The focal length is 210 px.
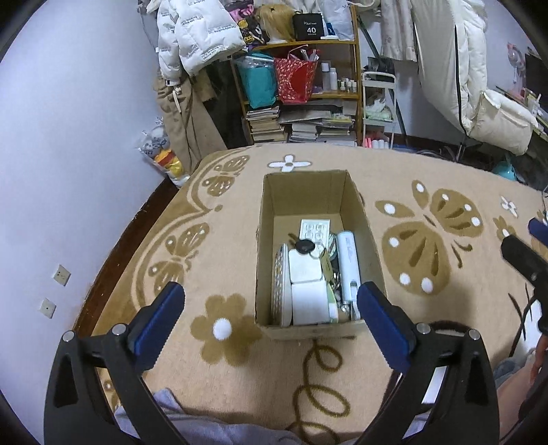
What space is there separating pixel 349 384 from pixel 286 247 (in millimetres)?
236

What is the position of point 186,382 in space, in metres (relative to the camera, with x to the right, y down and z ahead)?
(-0.131, 0.244, 0.237)

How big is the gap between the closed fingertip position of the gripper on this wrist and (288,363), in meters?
0.204

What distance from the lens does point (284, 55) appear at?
0.841m

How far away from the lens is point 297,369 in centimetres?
24.5

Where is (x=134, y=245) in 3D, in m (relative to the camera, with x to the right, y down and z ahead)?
(-0.834, 0.132, 1.092)

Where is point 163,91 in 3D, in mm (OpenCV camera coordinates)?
(-592, -726, 883)

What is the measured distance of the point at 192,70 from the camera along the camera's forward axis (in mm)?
690

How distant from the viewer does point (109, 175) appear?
0.899 metres

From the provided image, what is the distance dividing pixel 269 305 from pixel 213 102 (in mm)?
1243

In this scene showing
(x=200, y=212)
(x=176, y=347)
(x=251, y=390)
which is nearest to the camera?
(x=251, y=390)

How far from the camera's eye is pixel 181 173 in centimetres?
120.6

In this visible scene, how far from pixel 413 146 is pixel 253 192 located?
1.431 metres

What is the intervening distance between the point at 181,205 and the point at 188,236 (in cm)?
13.0

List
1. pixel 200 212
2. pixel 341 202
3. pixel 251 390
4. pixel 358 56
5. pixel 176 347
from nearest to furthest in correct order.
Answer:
1. pixel 251 390
2. pixel 176 347
3. pixel 341 202
4. pixel 200 212
5. pixel 358 56

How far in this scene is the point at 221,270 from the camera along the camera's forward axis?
1.205 ft

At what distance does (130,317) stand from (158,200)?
1.089 metres

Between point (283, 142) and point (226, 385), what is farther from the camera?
point (283, 142)

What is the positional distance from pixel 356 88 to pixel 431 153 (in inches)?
29.48

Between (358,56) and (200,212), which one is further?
(358,56)

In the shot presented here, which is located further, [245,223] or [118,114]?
[118,114]

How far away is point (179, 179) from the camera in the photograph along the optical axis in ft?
4.038

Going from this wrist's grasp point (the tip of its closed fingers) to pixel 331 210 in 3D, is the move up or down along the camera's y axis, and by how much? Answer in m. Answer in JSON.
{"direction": "up", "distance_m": 0.062}

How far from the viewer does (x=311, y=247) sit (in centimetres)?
29.5

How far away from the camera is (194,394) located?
0.224 meters

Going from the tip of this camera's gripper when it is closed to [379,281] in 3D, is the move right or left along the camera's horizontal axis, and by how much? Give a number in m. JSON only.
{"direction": "right", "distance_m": 0.125}

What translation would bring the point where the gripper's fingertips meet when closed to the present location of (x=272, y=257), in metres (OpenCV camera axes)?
(0.001, 0.022, 0.228)
